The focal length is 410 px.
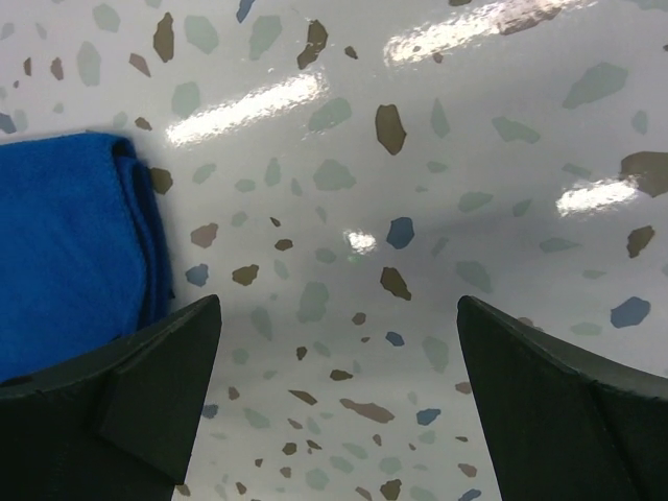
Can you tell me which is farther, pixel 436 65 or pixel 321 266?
pixel 321 266

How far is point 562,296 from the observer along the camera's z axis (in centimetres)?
17.5

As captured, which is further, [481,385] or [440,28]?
[440,28]

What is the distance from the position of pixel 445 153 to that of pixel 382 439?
0.16 m

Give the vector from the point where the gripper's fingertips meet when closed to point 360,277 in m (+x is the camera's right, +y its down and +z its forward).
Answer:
(0.010, -0.008, 0.053)

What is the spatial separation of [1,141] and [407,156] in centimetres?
24.5

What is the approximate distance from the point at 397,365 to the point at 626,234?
0.12 metres

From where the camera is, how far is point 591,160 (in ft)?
0.50

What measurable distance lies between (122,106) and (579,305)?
0.24m

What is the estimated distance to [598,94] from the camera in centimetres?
14.4

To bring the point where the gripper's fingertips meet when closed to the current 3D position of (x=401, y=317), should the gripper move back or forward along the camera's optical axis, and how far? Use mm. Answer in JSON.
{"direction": "forward", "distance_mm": 54}

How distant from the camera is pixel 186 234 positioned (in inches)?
8.92

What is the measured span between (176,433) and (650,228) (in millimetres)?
178

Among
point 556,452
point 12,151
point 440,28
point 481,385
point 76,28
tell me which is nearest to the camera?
point 556,452

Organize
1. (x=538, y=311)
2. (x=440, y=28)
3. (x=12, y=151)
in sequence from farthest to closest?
(x=12, y=151), (x=538, y=311), (x=440, y=28)

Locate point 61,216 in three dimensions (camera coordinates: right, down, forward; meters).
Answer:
(-0.165, -0.024, 0.238)

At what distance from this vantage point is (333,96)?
17.4 centimetres

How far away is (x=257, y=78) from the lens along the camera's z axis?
18.2 centimetres

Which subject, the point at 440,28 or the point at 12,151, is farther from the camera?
the point at 12,151

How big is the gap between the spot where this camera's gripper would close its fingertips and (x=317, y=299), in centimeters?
6.6

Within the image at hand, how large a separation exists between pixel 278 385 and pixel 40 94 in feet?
0.69

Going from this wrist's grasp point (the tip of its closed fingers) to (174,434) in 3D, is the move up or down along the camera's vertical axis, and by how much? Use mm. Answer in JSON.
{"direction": "down", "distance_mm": 30}

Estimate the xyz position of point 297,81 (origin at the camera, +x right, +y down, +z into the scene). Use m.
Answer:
(-0.019, -0.076, 0.177)

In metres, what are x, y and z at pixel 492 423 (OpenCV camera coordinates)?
(0.043, 0.048, 0.118)

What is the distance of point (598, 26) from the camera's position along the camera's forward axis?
13.7cm

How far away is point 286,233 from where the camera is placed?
20.6 cm

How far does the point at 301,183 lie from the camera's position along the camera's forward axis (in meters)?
0.19
